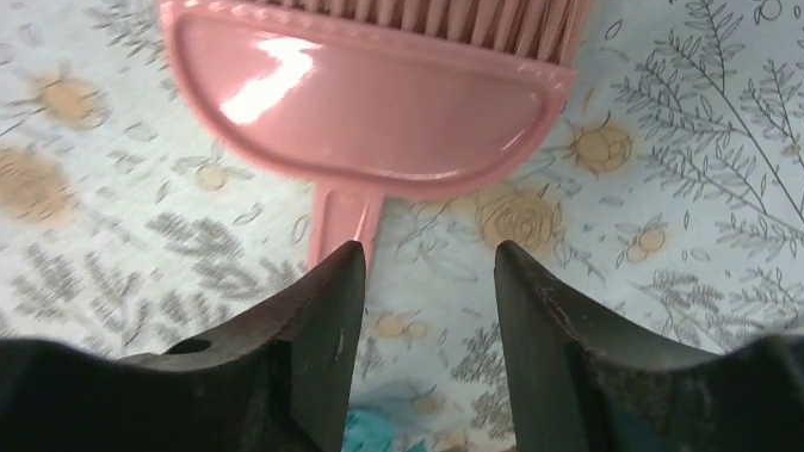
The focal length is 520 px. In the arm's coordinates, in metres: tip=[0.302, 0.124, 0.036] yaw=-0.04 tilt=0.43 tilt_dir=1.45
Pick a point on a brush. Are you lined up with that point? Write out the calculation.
Brush: at (373, 88)
Going straight down, the gripper lands at: (426, 206)
Gap right in the picture ≈ -0.016 m
Gap up in the picture ≈ 0.039 m
Picture right, in the arm's axes = (cos(yaw), sin(yaw)) = (cos(-0.04), sin(-0.04)) = (0.999, -0.040)
Picture up, in the arm's axes = (-sin(yaw), cos(yaw)) = (0.040, 0.999)
Move = gap right × picture right + gap up × picture up = -0.016 × (0.999, -0.040) + 0.039 × (0.040, 0.999) = (-0.014, 0.040) m
Target = tip + move = (0.302, 0.124) + (-0.014, 0.040) = (0.288, 0.164) m
Distance to move = √((-0.014)² + 0.040²) = 0.042 m
Lined up (within 0.02 m)? 0.042 ≥ 0.02, so no
